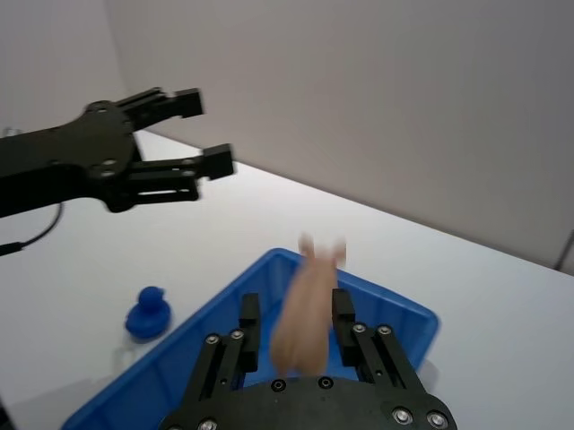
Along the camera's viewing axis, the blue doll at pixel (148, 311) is 14.6 inches out.
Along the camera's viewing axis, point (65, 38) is 29.6 inches out.
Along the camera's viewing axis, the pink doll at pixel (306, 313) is 6.4 inches out.
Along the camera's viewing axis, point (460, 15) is 15.3 inches out.
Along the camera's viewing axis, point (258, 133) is 26.4 inches out.
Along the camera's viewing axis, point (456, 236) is 20.1 inches out.
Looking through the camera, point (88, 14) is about 30.2 inches away.
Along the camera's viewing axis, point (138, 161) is 8.1 inches out.
